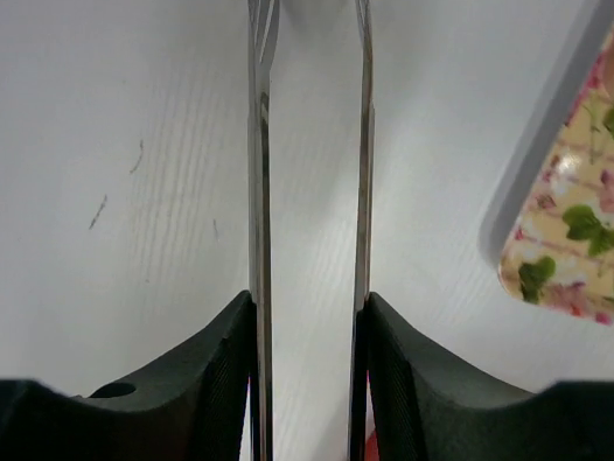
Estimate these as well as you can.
### How much extra depth does the spot at column 500, row 337 have over the spot at column 504, row 177?
36 millimetres.

### What's the as-the-crow-flies distance from the spot at column 469, row 180 to the spot at column 176, row 127?
151 millimetres.

### Measured from the camera, is the spot at column 176, row 127 farther than the spot at column 32, row 286?
No.

